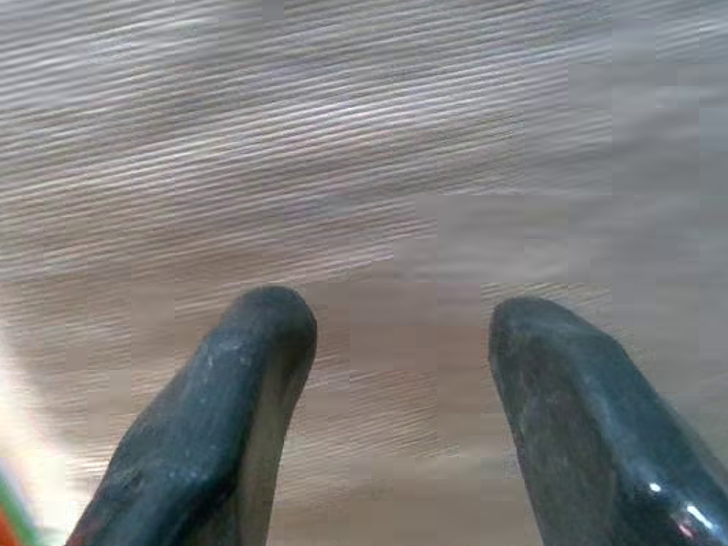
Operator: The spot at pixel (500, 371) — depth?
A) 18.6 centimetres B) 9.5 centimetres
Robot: B
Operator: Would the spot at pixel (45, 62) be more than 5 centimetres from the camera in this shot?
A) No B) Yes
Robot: B
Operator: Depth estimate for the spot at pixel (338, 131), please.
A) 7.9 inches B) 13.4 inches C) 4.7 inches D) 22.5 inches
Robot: C
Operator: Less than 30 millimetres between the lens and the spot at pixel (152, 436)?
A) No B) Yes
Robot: A
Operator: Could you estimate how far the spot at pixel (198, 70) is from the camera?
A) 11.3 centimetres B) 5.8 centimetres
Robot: A
